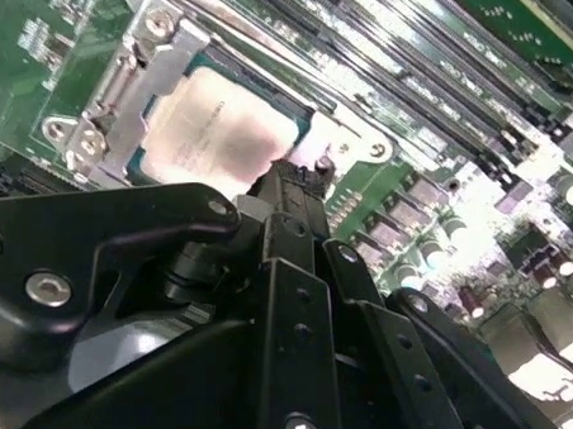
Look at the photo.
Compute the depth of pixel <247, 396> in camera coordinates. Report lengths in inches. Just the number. 3
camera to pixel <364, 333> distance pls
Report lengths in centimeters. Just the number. 10
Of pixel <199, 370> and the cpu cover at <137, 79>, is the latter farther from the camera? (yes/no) Yes.
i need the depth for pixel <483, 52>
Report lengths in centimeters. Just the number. 16
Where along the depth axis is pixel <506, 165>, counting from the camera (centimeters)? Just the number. 17
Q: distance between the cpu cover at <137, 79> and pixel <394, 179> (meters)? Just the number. 0.09
